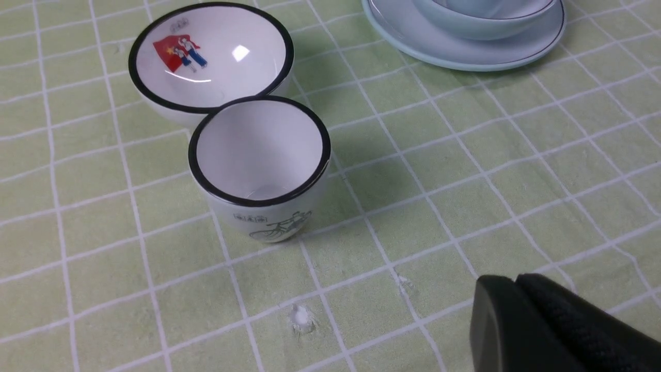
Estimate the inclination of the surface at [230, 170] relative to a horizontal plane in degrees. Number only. 67
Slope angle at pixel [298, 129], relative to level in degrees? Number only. 68
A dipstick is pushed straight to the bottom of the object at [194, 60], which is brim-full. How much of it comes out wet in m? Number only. 0.040
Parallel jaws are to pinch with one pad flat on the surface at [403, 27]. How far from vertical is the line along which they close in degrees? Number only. 12
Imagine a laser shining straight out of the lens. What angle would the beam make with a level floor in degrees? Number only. 57
